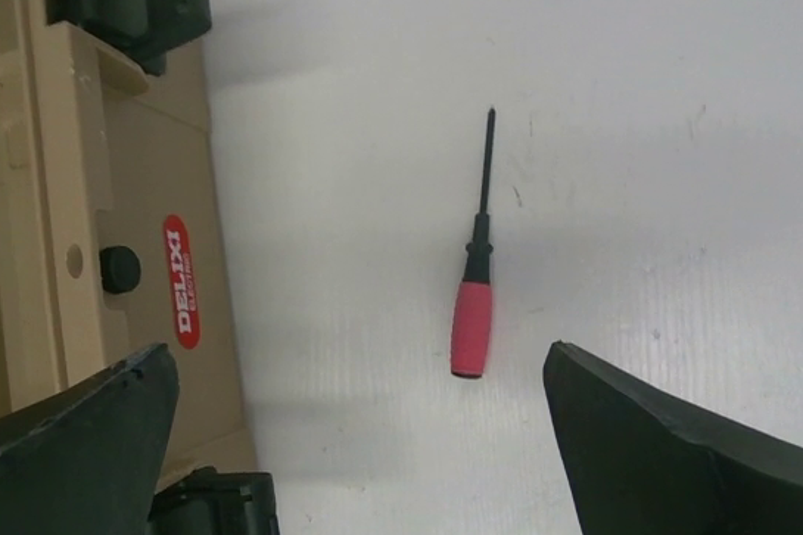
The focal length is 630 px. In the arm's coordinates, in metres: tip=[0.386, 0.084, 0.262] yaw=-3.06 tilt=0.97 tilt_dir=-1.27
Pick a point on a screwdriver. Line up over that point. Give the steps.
Screwdriver: pixel (473, 307)
Going straight down, the gripper lands at: (481, 322)
Error right in the picture ≈ -0.004 m
Error up in the picture ≈ 0.009 m
Picture right, in the arm's axes = (cos(yaw), sin(yaw)) = (cos(-3.06), sin(-3.06)) = (-0.997, -0.082)
Picture up, in the arm's axes = (-sin(yaw), cos(yaw)) = (0.082, -0.997)
Move = error right × picture right + error up × picture up = -0.004 × (-0.997, -0.082) + 0.009 × (0.082, -0.997) = (0.005, -0.009) m
Goal = tip + move = (0.386, 0.084) + (0.005, -0.009) = (0.391, 0.075) m
Distance to move = √(0.005² + (-0.009)²) = 0.010 m
Lined up before the move (within 0.02 m)? 0.010 < 0.02, so yes
